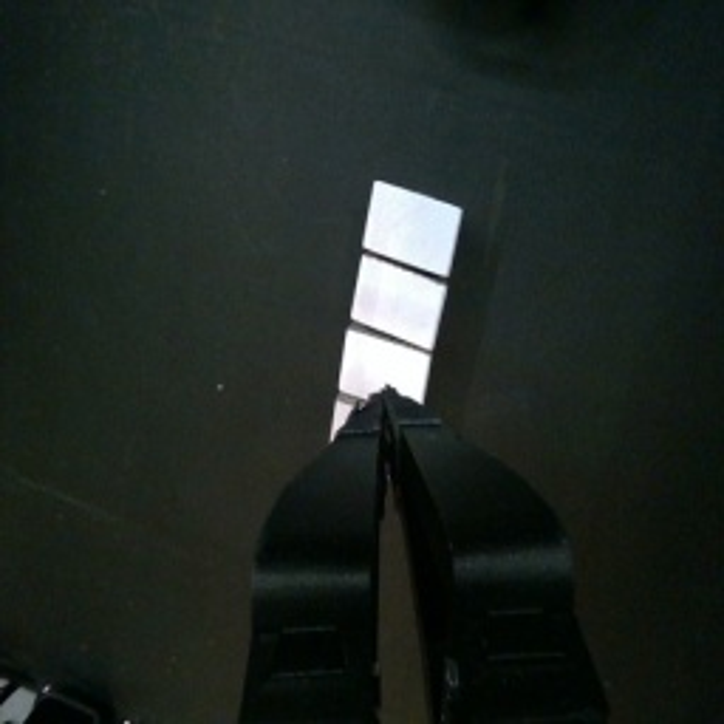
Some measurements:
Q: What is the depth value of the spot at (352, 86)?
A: ~0.207 m
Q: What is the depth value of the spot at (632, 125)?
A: ~0.188 m
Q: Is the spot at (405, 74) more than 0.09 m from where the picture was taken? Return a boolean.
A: true
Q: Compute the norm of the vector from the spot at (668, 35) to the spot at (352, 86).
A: ~0.134 m
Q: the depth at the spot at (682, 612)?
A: ~0.208 m
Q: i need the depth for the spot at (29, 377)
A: ~0.263 m
